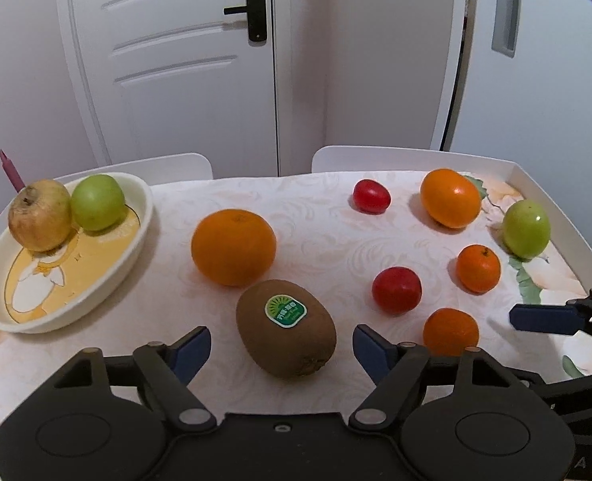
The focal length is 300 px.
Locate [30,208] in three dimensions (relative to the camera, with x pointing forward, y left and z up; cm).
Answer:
(18.3, 23.2, 3.4)

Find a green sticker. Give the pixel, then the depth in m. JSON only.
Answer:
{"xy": [286, 311], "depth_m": 0.148}

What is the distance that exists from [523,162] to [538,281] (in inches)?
11.76

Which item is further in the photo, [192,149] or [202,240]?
[192,149]

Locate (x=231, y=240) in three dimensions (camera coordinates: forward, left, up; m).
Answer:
(0.181, 0.040, 0.000)

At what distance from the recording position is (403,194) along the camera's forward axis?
0.29 m

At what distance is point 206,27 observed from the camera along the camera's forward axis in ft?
2.66

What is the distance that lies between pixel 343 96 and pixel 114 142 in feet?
3.09

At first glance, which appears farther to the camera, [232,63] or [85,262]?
[232,63]

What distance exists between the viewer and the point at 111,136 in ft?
3.38

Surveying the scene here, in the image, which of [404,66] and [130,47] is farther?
[130,47]

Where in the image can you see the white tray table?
[557, 222]

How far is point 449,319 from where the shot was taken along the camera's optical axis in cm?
15.2

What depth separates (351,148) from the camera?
0.947ft

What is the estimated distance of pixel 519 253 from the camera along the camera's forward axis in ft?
0.73

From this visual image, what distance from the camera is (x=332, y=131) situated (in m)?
1.02

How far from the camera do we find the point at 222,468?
0.138 ft

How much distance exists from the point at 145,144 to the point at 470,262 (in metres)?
1.25

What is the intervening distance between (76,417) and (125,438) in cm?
1.6
